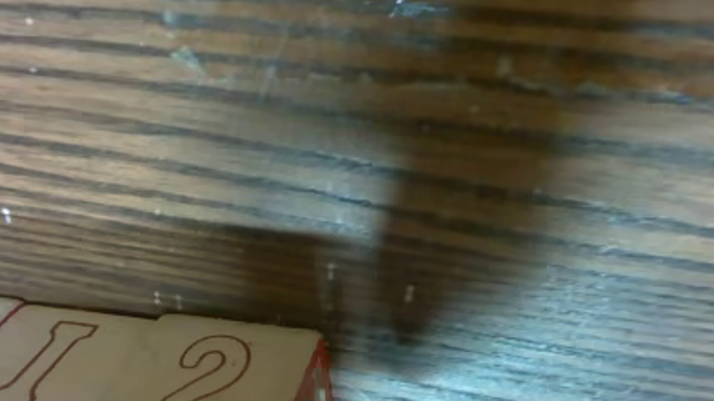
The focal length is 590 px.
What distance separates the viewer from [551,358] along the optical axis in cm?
9.2

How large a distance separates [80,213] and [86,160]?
1.1 cm

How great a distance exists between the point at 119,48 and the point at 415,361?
0.07 metres

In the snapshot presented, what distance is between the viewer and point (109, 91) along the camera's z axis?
8.6cm

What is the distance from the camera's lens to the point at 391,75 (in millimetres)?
75

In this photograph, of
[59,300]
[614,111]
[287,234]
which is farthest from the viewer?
[59,300]

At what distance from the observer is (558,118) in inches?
2.87

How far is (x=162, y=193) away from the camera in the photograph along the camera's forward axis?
0.306ft

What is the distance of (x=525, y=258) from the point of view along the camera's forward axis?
0.276 feet

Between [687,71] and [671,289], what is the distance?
31 millimetres

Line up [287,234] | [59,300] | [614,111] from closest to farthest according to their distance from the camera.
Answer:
[614,111], [287,234], [59,300]

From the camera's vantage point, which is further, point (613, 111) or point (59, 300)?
point (59, 300)

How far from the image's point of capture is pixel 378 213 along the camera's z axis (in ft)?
0.28

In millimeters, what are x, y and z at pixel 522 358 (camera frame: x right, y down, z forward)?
(27, 26, 93)

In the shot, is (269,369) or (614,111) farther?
(269,369)

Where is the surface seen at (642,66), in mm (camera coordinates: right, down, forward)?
(33, -15, 68)

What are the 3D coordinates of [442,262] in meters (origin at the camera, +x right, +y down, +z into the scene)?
(0.013, 0.009, 0.088)

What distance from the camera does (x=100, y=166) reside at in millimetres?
93

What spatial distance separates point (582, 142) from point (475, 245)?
0.02 meters

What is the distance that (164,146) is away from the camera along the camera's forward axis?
0.290 ft

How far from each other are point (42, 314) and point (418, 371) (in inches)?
2.81

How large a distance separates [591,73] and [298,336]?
0.201 feet

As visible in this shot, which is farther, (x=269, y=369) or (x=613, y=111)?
(x=269, y=369)
